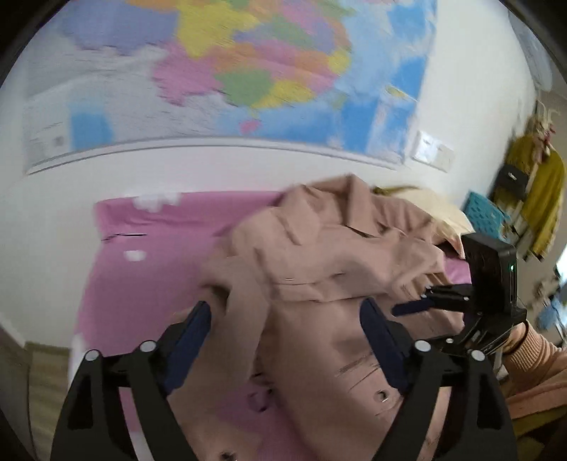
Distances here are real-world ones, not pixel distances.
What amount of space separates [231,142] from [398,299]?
1.260 ft

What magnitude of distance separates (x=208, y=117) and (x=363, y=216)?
0.362 metres

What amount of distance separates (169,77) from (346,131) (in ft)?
1.174

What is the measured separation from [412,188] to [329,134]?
336mm

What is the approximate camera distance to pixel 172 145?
12.65 inches

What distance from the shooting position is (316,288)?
0.919 ft

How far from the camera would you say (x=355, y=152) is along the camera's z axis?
0.443 m

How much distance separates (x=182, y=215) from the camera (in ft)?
1.250

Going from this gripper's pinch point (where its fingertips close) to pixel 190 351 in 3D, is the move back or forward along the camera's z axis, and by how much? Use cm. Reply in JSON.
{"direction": "back", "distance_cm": 5.1}

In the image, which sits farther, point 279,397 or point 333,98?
point 333,98

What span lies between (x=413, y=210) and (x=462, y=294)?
27.4 centimetres

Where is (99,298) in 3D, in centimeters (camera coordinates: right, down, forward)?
(-22.6, 6.7, 19.1)

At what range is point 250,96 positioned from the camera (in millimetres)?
310

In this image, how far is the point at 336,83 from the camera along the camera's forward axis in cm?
32.9

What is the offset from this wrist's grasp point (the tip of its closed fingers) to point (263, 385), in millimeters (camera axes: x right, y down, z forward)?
(-19, 99, 46)

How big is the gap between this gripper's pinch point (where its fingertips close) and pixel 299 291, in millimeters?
144

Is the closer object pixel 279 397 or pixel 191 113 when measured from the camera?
pixel 279 397

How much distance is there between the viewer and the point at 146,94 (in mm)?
245

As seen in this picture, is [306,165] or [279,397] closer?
[279,397]

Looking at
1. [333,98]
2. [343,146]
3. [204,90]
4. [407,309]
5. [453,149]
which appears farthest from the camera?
[453,149]

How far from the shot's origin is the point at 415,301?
22.3 centimetres

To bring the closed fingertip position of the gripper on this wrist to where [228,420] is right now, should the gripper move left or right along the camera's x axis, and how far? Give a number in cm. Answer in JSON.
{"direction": "left", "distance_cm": 4.6}

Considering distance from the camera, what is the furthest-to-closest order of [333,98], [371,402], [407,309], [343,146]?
1. [343,146]
2. [333,98]
3. [407,309]
4. [371,402]

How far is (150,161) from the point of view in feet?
1.062

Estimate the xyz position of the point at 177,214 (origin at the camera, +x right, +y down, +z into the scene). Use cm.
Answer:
(-19.9, -5.6, 37.6)

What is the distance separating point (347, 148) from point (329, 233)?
0.658ft

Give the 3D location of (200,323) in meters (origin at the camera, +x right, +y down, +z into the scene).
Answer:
(-0.039, 0.037, 0.093)
